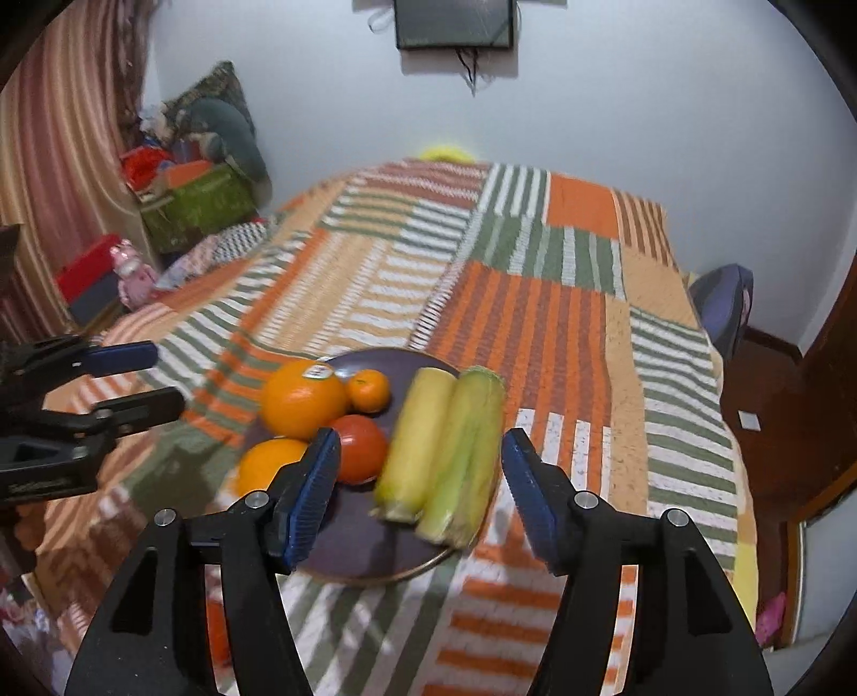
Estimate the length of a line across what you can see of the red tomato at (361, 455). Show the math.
True size ≈ 4.5 cm
Opposite edges: (356, 414), (365, 482)
Size in the image = √((365 - 356)² + (482 - 414)²) = 69 px
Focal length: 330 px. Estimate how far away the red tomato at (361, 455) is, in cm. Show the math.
Depth = focal length · true size / size in the image = 330 · 4.5 / 69 = 21.5 cm
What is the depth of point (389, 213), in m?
0.43
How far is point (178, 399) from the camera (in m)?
0.14
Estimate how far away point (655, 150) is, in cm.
77.9
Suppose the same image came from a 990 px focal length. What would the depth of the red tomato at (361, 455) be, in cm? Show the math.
Depth = focal length · true size / size in the image = 990 · 4.5 / 69 = 64.6 cm
